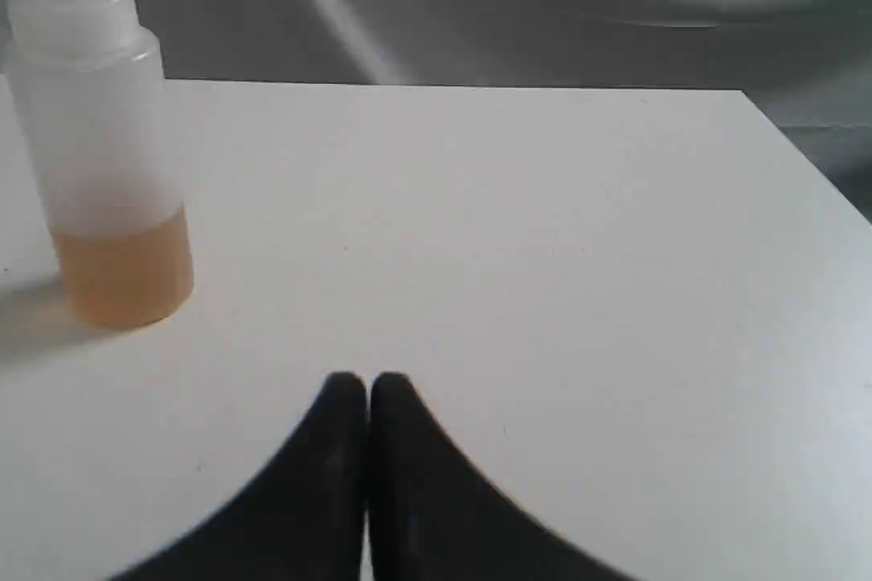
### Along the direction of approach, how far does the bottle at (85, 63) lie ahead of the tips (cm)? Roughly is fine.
22

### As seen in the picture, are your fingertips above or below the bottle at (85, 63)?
below

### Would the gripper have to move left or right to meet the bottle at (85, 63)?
left

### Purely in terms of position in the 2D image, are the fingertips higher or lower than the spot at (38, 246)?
lower

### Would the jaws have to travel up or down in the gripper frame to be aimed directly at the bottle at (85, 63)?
up

